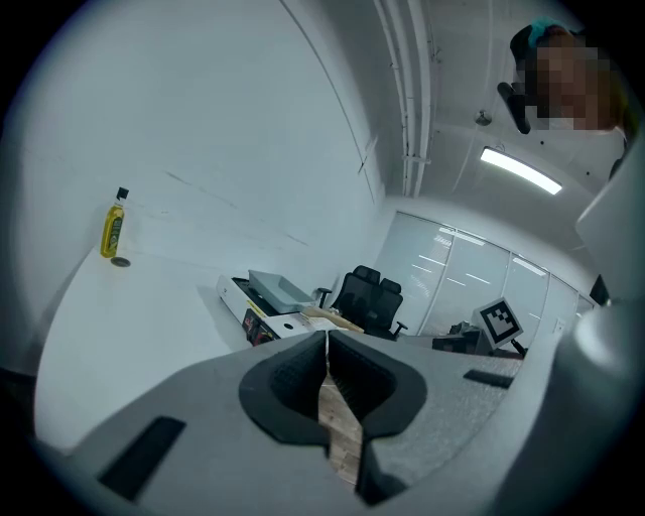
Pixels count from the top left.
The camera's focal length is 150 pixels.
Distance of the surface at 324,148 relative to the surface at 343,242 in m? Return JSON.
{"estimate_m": 1.06}

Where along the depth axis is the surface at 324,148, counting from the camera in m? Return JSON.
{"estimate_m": 0.97}

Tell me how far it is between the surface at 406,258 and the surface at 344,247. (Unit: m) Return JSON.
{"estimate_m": 1.30}

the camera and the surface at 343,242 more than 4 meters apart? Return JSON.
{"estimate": false}

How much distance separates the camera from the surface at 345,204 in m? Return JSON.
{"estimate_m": 1.53}

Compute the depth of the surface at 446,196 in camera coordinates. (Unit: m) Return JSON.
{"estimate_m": 2.29}

